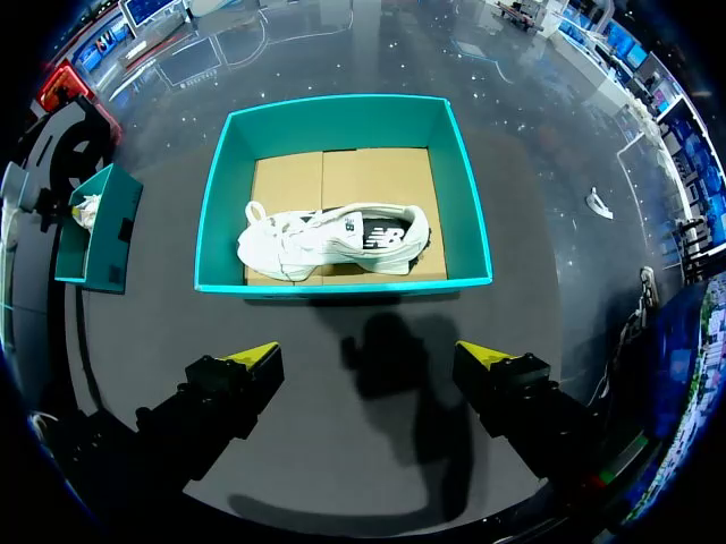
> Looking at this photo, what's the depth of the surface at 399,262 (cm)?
33.6 cm
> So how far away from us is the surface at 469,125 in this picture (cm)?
47.8 cm
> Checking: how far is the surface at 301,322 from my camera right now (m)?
0.378 m
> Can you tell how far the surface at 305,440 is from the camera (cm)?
33.1 cm
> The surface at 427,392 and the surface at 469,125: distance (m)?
0.583 m
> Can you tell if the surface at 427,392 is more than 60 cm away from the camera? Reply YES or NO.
NO
